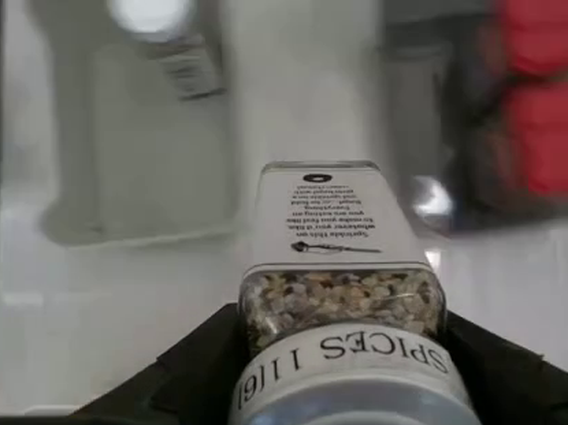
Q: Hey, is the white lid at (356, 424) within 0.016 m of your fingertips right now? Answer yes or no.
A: No
